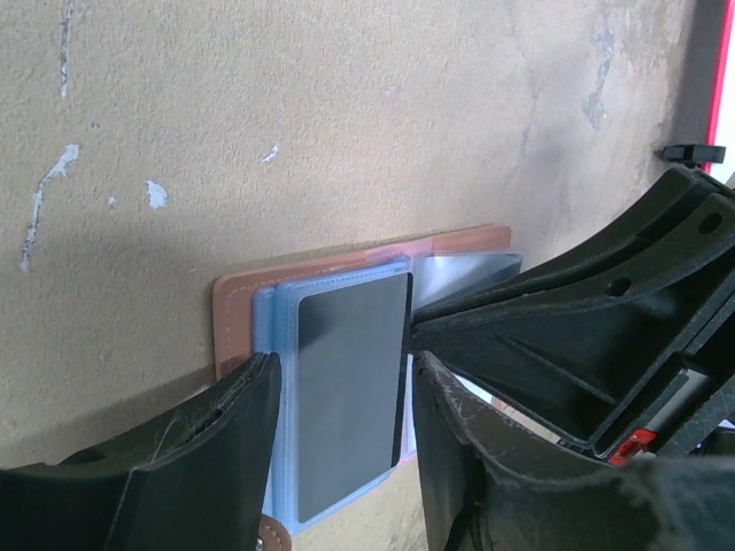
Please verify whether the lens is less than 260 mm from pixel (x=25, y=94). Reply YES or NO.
YES.
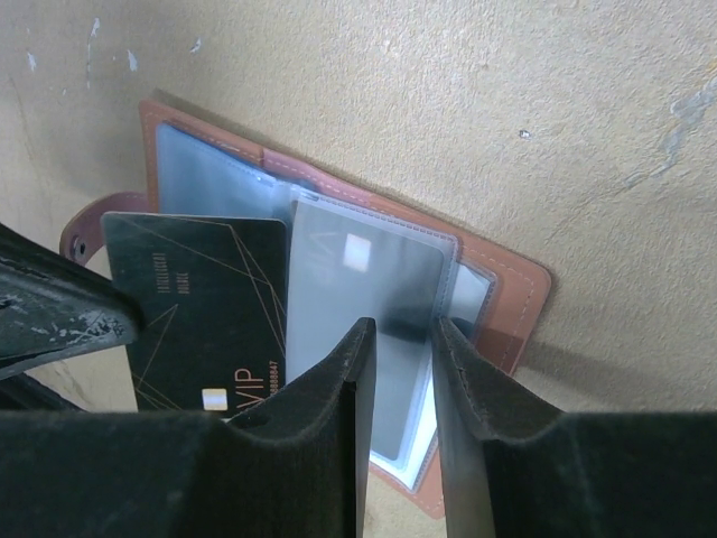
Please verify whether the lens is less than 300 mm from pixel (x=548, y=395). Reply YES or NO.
YES.
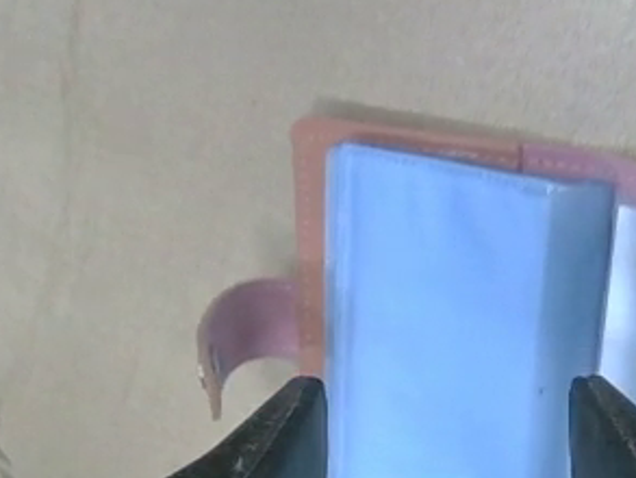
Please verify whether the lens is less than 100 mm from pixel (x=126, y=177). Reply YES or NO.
NO.
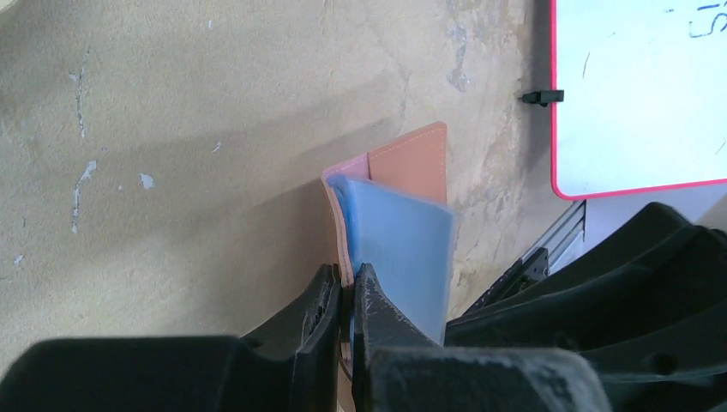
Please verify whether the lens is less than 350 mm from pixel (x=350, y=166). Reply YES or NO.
YES.
